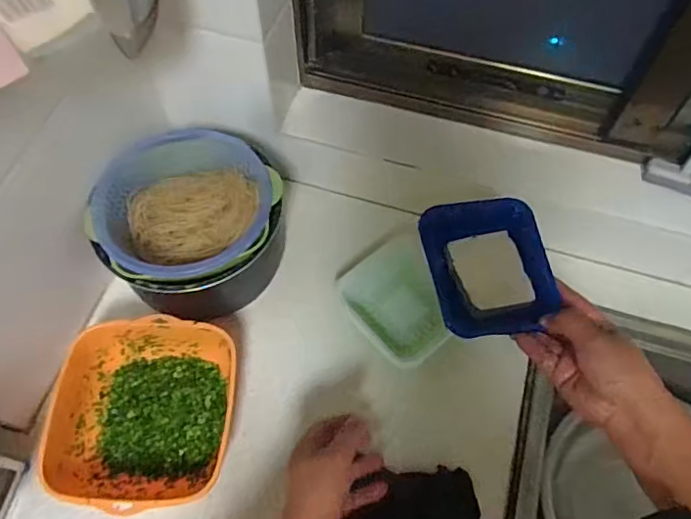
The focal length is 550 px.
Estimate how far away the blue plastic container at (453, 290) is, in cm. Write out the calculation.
Endpoints: (471, 200), (510, 335)
True size ~ 14.5 cm
Size in the image = sqrt((510 - 471)**2 + (335 - 200)**2) = 141 px
Depth = focal length * true size / size in the image = 550 * 14.5 / 141 = 56.6 cm
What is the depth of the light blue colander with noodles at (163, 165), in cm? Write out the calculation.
Endpoints: (87, 203), (272, 203)
True size ~ 23.2 cm
Size in the image = 272 - 87 = 185 px
Depth = focal length * true size / size in the image = 550 * 23.2 / 185 = 69.0 cm
